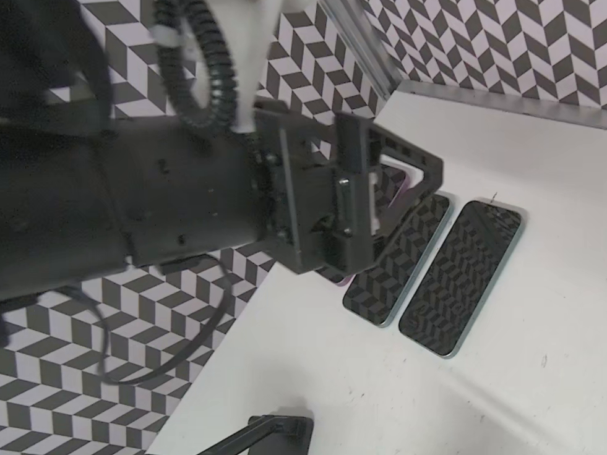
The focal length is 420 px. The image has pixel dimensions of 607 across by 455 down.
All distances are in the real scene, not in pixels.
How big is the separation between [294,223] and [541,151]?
309 millimetres

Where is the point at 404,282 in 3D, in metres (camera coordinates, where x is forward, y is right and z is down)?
(0.405, 0.100, 0.051)

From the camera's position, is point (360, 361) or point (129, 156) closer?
point (129, 156)

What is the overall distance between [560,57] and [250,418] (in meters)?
0.443

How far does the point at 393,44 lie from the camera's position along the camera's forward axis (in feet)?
1.860

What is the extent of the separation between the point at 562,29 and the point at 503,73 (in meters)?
0.097

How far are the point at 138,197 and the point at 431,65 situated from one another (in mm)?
450

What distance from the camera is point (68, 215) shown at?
0.180m

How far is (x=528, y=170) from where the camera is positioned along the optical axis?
0.380 m

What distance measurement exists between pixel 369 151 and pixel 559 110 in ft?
1.026

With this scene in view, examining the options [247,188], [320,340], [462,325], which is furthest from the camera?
[320,340]

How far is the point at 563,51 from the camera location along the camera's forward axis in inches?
14.13

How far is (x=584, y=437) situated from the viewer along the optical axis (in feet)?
0.760

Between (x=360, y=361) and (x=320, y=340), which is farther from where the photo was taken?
(x=320, y=340)

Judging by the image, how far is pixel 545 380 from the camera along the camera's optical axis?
270 millimetres

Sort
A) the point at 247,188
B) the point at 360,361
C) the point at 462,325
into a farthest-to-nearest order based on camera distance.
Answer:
the point at 360,361 > the point at 462,325 > the point at 247,188

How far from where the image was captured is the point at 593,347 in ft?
0.844

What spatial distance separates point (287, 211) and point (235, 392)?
1.155 ft

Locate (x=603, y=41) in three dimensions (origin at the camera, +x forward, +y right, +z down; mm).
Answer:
(319, 251, -154)

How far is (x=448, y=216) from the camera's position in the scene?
418 millimetres

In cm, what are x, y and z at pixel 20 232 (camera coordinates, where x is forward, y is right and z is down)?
(17.4, -8.7, 0.5)

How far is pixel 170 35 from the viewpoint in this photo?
195 mm
